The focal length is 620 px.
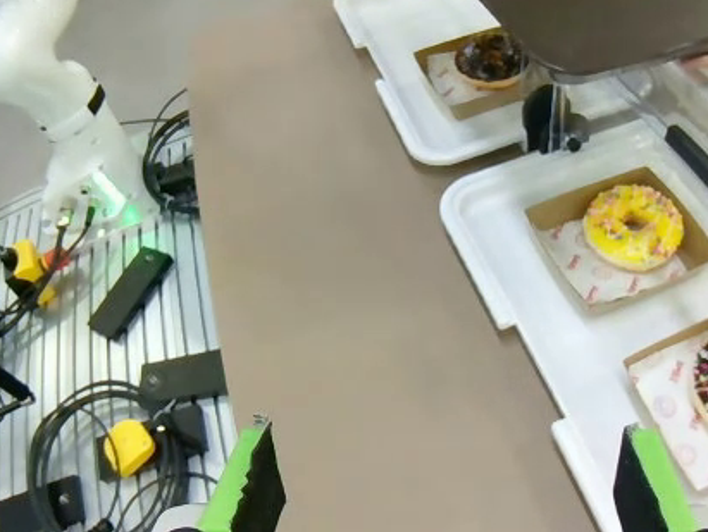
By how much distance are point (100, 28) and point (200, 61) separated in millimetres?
2579

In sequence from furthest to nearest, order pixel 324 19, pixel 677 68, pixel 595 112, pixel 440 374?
pixel 324 19 → pixel 595 112 → pixel 440 374 → pixel 677 68

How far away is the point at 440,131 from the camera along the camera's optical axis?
2.319 ft

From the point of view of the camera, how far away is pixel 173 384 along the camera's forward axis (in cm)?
75.7

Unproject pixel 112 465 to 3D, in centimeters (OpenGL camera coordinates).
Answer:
(-29.1, -23.4, -68.3)

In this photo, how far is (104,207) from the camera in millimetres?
953

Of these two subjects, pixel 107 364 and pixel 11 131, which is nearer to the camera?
pixel 107 364

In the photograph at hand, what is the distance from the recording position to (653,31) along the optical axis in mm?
424

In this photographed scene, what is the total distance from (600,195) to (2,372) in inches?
27.42

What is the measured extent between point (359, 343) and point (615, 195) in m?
0.287

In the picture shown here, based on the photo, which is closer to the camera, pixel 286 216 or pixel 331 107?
pixel 286 216

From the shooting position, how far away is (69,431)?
2.496 feet

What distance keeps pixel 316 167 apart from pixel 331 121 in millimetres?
84

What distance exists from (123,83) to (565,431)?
8.633 feet

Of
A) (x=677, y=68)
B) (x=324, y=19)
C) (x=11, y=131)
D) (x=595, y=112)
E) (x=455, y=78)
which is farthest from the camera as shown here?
(x=11, y=131)

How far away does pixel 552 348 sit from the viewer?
1.698 feet

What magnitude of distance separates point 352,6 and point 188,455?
2.268ft

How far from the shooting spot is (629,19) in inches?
17.18

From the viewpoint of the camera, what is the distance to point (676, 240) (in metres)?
0.522

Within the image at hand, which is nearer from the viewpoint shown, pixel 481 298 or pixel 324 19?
pixel 481 298

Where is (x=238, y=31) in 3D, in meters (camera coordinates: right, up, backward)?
(-0.200, 0.391, -0.990)

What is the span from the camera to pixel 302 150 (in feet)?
2.494

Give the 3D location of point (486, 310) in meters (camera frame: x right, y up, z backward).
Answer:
(0.121, -0.041, -0.564)
